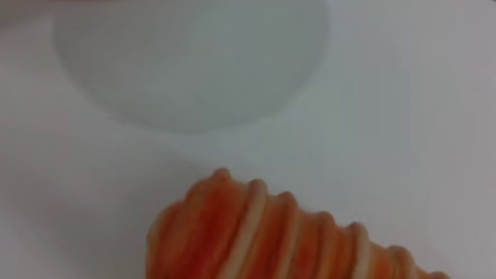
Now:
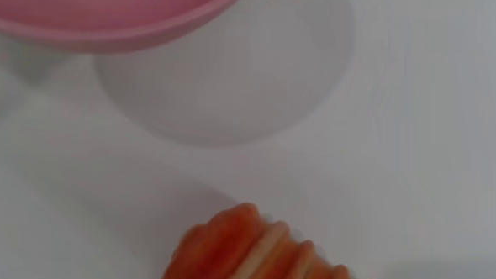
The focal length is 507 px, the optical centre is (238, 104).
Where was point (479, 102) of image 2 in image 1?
[438, 95]
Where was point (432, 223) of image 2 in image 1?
[384, 205]
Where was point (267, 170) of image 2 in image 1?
[226, 139]
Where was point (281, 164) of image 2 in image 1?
[241, 134]
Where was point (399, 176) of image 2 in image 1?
[356, 157]
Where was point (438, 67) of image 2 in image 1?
[401, 59]
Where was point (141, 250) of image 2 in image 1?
[87, 206]
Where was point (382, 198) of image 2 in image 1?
[338, 177]
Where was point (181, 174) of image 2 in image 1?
[137, 134]
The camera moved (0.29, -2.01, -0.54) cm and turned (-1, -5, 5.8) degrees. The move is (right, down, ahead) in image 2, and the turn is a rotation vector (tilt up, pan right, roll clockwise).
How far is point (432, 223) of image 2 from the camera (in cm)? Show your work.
Match in image 1: (384, 205)
Lens distortion: small
Corrected for the turn = (384, 205) rotated by (1, 5, -5.8) degrees = (442, 181)
Disparity in y = 181 - 223 = -42 px
Pixels from centre = 181 - 104 = 77 px
Depth = (focal length × move down - pixels from centre × move ahead) / disparity = (507 × (-2.01) - 77 × (-0.54)) / (-42) = (-1019.07 - (-41.58)) / (-42) = -977.49 / (-42) = 23.3 cm
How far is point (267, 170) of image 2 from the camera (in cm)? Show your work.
Match in image 1: (226, 139)
Lens distortion: small
Corrected for the turn = (226, 139) rotated by (1, 5, -5.8) degrees = (273, 129)
Disparity in y = 129 - 170 = -41 px
Pixels from centre = 129 - 104 = 25 px
Depth = (focal length × move down - pixels from centre × move ahead) / disparity = (507 × (-2.01) - 25 × (-0.54)) / (-41) = (-1019.07 - (-13.5)) / (-41) = -1005.57 / (-41) = 24.5 cm
